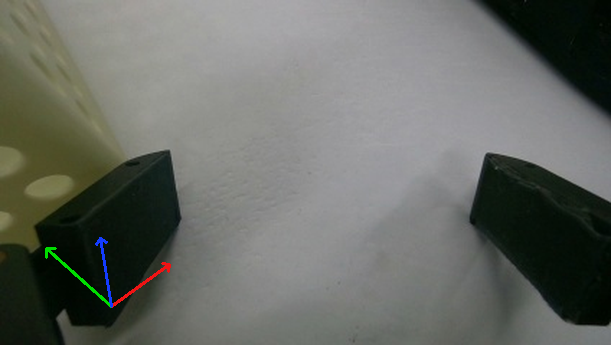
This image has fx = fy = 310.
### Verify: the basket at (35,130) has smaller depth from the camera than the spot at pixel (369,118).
yes

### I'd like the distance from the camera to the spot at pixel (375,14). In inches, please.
5.4 in

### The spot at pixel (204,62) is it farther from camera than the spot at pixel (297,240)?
yes

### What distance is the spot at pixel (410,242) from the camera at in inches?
3.7 in

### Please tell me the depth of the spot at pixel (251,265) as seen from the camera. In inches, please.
3.6 in

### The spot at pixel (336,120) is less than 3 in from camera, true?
no

